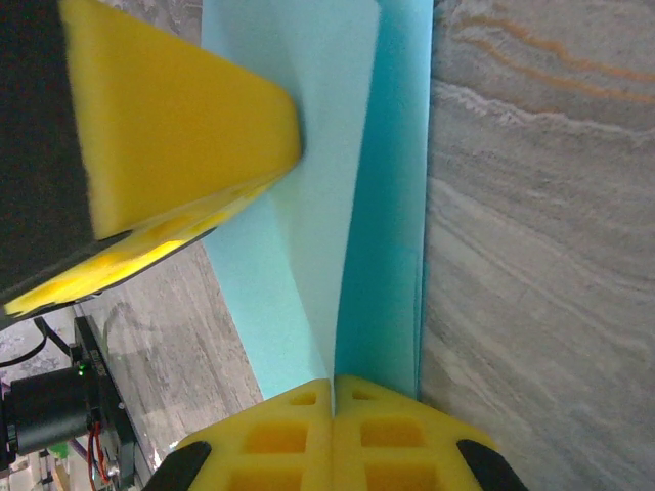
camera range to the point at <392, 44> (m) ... 0.076
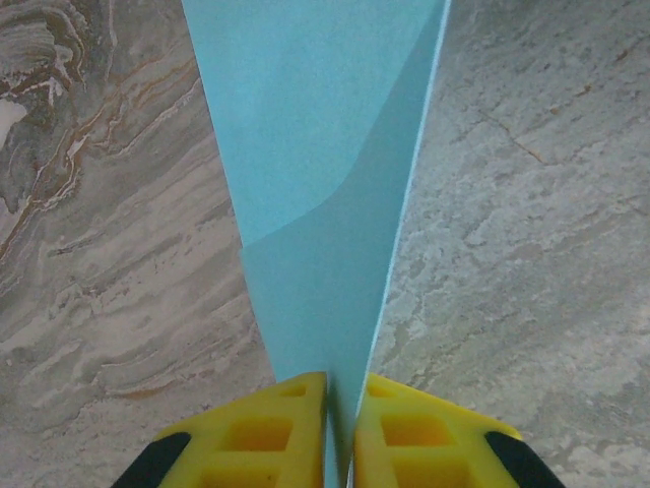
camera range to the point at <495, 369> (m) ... 0.103
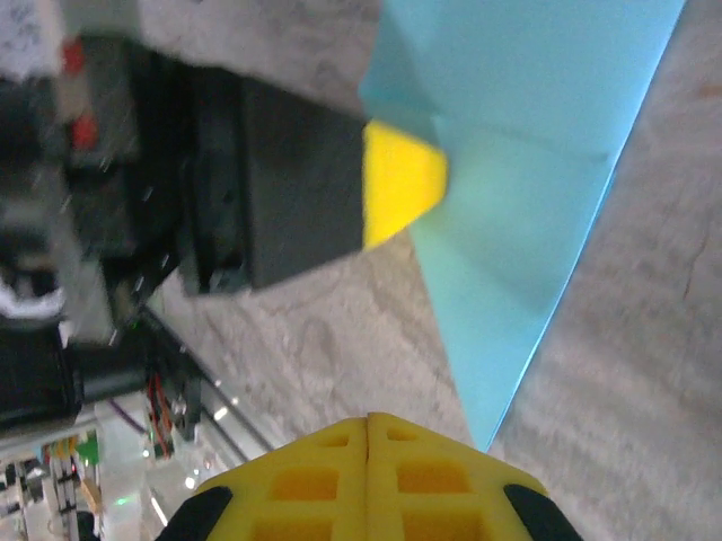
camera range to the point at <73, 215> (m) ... 0.092
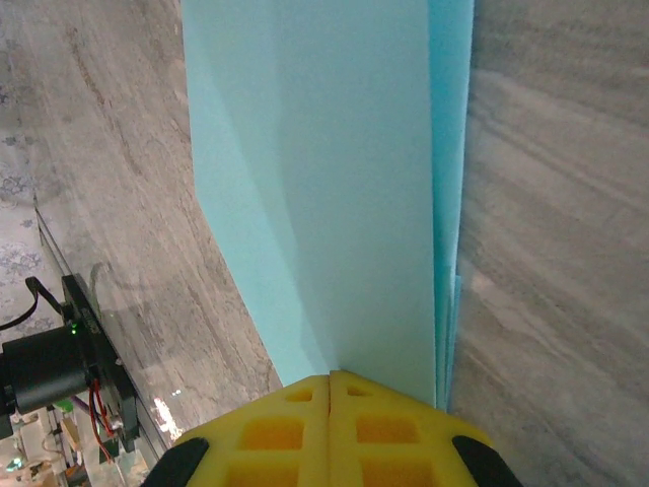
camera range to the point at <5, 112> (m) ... 0.490
